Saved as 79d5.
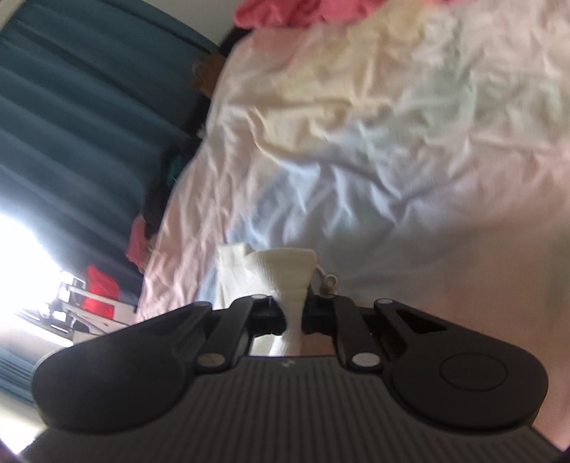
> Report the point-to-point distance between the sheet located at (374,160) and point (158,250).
50.7 cm
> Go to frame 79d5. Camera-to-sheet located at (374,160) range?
24.3 cm
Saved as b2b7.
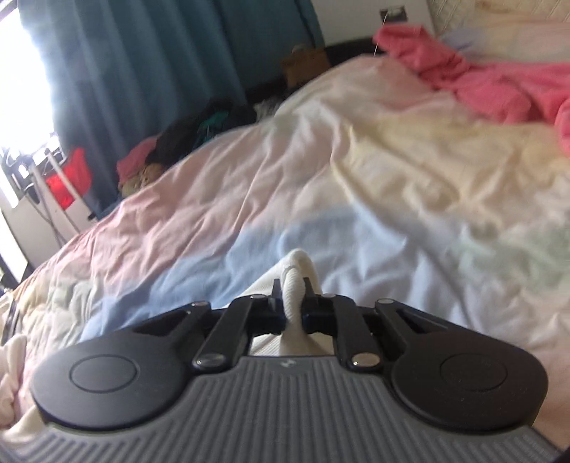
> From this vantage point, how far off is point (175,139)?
109.3 cm
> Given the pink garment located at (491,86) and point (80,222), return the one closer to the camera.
the pink garment located at (491,86)
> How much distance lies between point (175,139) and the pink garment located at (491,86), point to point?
118.0 cm
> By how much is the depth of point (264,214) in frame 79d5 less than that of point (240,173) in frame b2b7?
8.0 cm
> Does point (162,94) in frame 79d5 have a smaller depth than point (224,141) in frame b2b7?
no
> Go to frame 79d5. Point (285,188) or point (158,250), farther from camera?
point (158,250)
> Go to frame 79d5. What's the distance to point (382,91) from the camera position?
26.7 cm
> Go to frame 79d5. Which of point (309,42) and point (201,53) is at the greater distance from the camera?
point (201,53)
